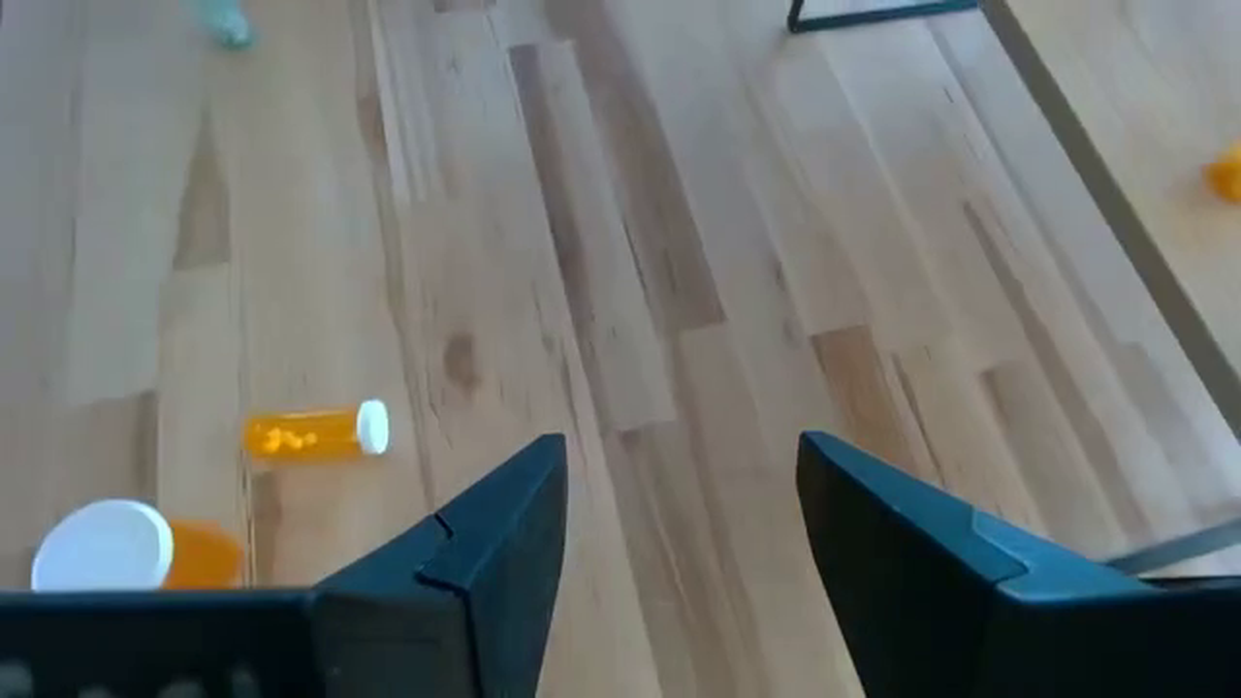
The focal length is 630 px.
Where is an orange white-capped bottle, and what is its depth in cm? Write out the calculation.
Position in the image: (334, 435)
Opposite edges: (245, 445), (388, 425)
Apparent span = sqrt((388 - 245)^2 + (445 - 425)^2) = 144 px
Real span ≈ 7.2 cm
Distance from the camera = focal length * real span / apparent span = 630 * 7.2 / 144 = 31.5 cm
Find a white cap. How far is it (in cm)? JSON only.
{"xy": [105, 551], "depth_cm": 23.5}
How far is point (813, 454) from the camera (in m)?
0.099
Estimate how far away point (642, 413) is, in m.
0.341
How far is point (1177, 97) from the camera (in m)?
0.457
